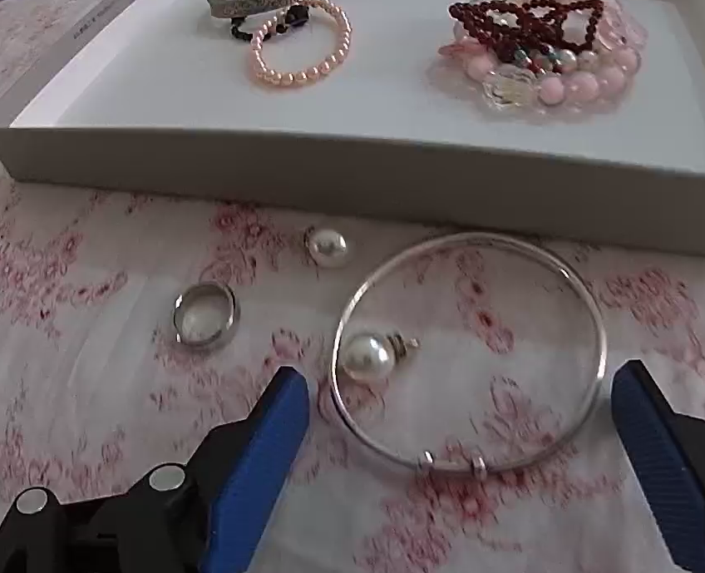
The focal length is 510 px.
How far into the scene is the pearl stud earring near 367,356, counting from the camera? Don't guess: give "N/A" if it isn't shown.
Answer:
12 centimeters
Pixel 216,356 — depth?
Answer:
14 centimeters
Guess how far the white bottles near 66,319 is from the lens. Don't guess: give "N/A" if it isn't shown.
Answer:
N/A
